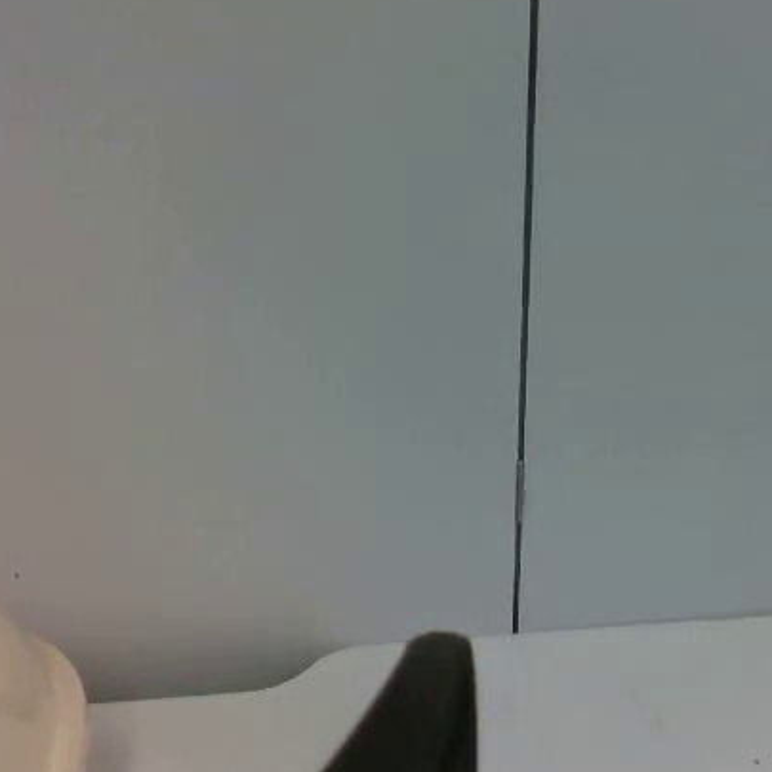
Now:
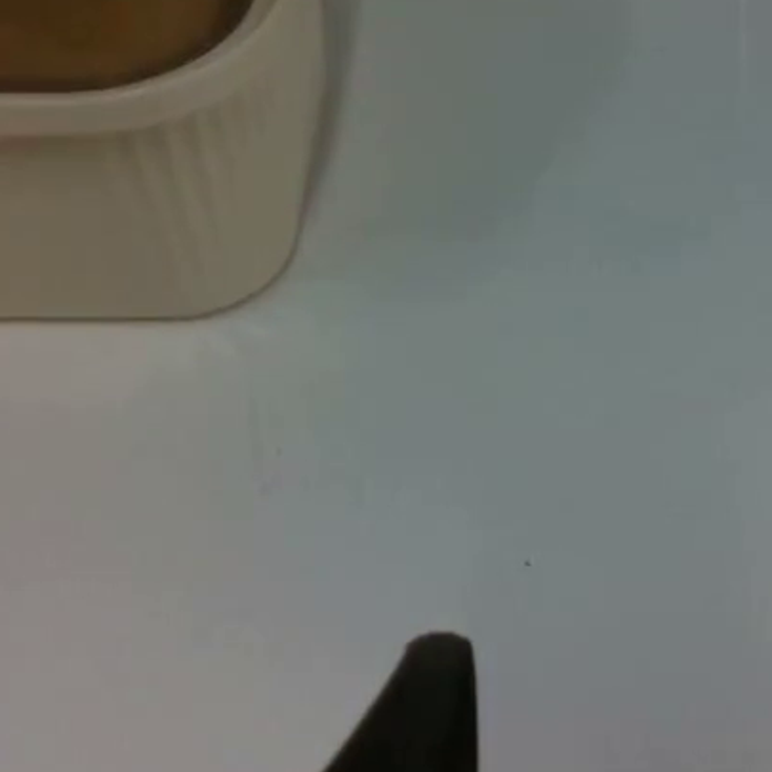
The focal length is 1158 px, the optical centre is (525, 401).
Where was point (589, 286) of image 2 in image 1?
out of view
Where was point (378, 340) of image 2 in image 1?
out of view
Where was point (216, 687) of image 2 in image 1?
out of view
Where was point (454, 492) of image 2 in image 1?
out of view
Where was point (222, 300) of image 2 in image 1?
out of view
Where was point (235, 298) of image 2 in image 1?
out of view
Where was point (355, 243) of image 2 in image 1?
out of view
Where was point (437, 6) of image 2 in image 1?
[216, 754]
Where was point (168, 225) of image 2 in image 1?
out of view
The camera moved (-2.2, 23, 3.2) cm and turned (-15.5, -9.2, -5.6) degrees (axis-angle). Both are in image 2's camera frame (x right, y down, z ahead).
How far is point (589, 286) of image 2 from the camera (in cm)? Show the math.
Match in image 1: out of view, so can't triangulate
Depth ≈ 52.4 cm
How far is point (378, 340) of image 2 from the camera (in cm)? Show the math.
Match in image 1: out of view, so can't triangulate
Depth ≈ 50.5 cm
